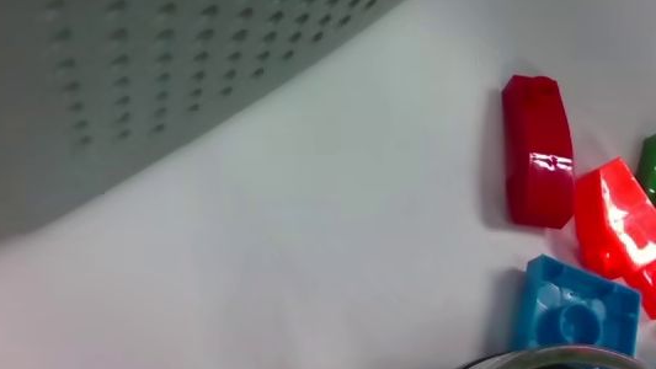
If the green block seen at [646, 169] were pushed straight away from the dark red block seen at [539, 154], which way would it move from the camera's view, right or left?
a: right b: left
a
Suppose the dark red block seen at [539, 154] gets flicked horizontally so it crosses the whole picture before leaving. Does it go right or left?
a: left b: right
a
